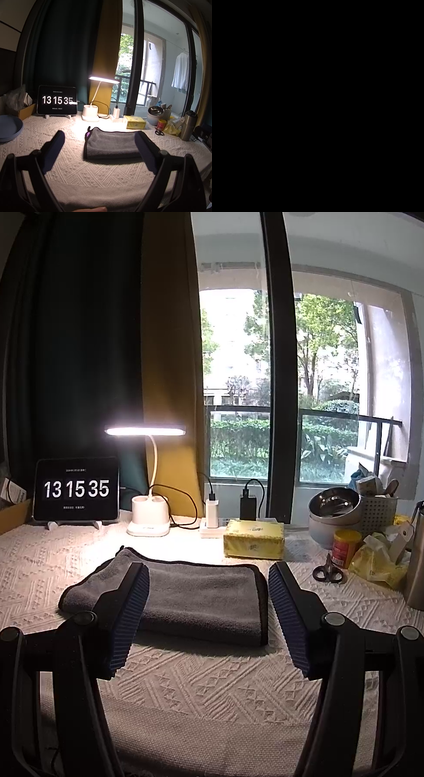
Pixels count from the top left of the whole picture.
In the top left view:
- Quick check: how far is the white textured tablecloth seen at <73, 164> from the surface at <137, 86>?
- roughly 722 millimetres
- Tell me which of the white textured tablecloth seen at <73, 164> and the grey towel seen at <112, 144> is more distant from the lens.
- That's the grey towel.
- Of the surface at <134, 117> and the surface at <137, 86>, which one is farther from the camera?
- The surface at <137, 86> is more distant.
- I want to know how far the surface at <140, 109> is from the camera.
- Approximately 2404 millimetres.
- Please tell me whether the surface at <62, 80> or the surface at <40, 117> is farther from the camera.
- The surface at <62, 80> lies farther out.
- How far is the surface at <70, 109> from me, looking through this camera?
- 580 millimetres or so.
- How far away does the surface at <140, 173> sit from the point where this was shot?
- Depth: 243 millimetres.
- I want to know how far the surface at <40, 117> is from the grey towel seen at <112, 144>.
- Roughly 417 millimetres in a straight line.
